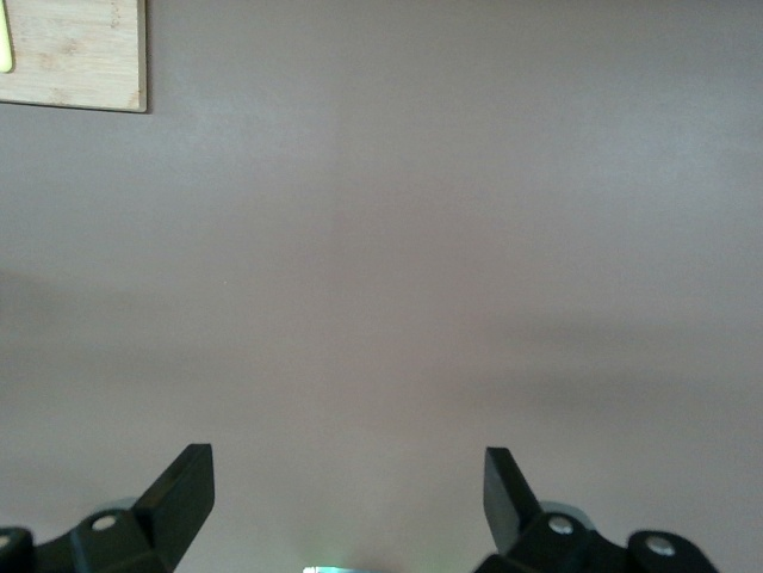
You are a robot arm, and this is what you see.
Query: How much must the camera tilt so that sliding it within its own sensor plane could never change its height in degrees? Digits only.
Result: 11
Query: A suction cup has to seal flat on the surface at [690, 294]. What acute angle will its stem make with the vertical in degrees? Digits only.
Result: 0
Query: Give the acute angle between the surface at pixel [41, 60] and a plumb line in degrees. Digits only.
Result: 88
